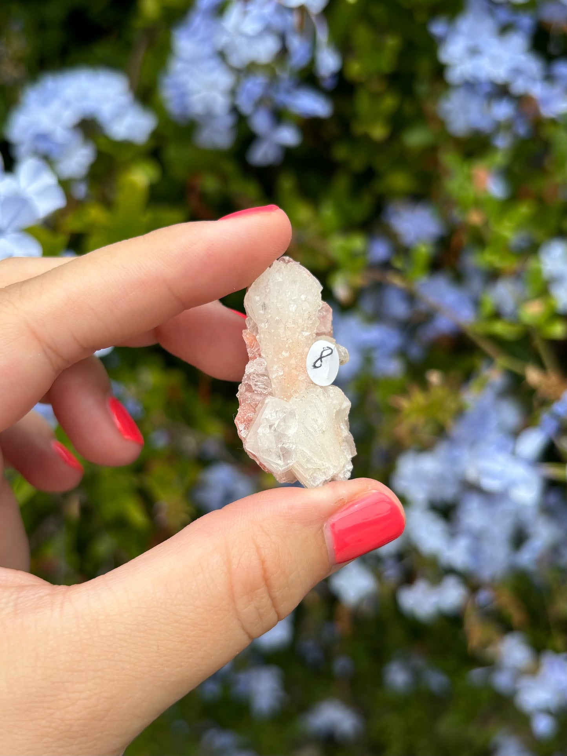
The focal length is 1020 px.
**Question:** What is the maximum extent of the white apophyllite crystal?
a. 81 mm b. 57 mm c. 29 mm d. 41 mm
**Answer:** d. 41 mm

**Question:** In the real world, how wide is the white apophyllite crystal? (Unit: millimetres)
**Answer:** 20 mm

